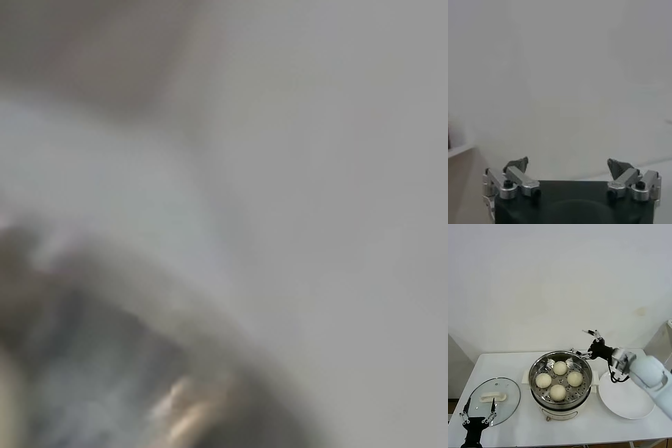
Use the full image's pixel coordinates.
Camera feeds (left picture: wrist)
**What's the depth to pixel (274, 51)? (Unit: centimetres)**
Pixel (274, 51) appears at a camera distance of 86 cm.

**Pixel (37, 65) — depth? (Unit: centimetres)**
As far as I can tell, pixel (37, 65) is 134 cm from the camera.

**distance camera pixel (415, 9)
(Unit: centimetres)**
The range from the camera to pixel (415, 9) is 70 cm.

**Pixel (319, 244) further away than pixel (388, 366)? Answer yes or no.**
Yes

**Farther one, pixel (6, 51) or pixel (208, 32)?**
Of the pair pixel (6, 51) and pixel (208, 32), the one farther out is pixel (6, 51).

